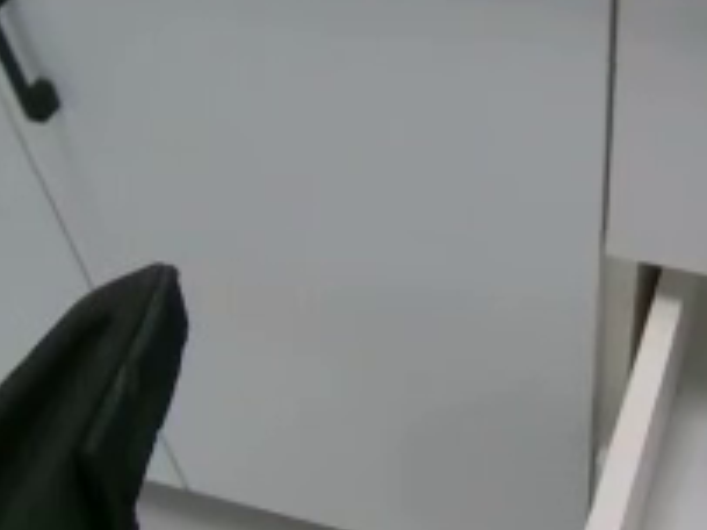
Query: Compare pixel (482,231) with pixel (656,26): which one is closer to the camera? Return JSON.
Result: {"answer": "pixel (656,26)"}
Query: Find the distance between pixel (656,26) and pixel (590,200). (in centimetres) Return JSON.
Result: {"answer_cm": 12.1}
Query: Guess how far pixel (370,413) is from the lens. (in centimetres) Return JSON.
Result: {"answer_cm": 86.4}
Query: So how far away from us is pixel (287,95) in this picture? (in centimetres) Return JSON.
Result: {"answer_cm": 67.1}
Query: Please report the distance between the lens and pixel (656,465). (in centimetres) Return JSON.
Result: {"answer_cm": 74.1}
